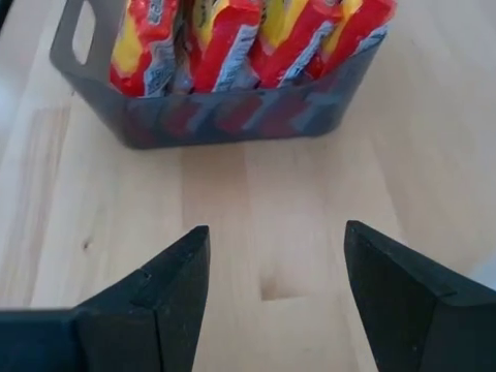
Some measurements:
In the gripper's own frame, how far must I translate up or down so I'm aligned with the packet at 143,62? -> Up 5.5 centimetres.
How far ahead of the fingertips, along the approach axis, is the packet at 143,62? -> 10.2 centimetres.
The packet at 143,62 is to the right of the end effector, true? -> Nope.
